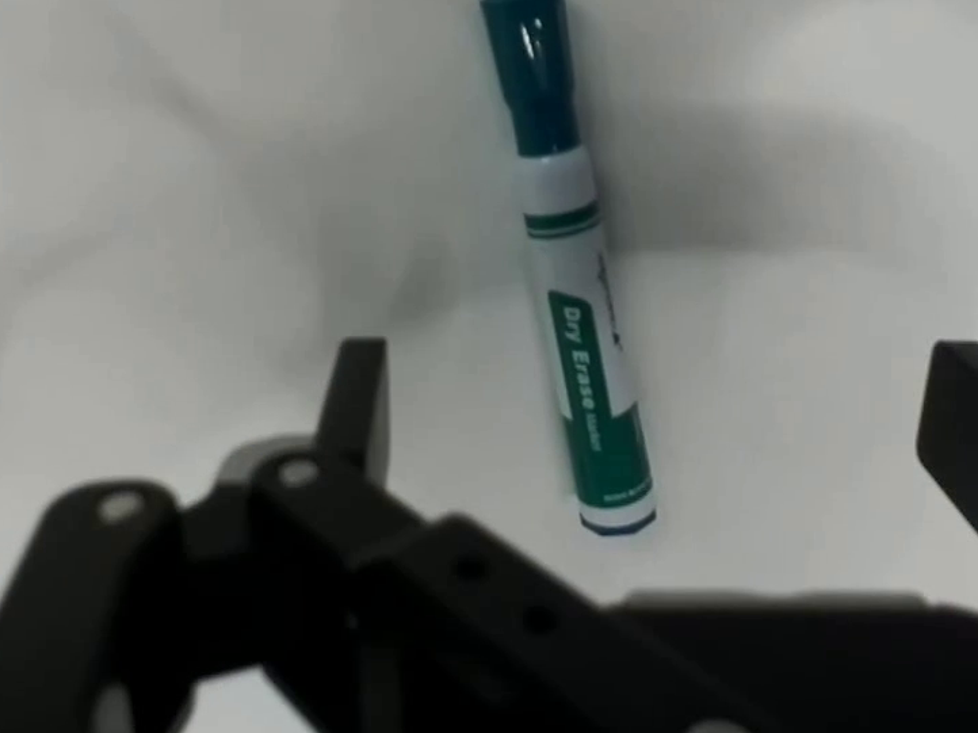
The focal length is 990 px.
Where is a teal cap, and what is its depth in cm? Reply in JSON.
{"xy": [527, 4], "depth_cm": 20.8}
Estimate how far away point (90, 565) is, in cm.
9.7
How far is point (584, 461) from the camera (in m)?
0.248
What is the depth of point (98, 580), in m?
0.095
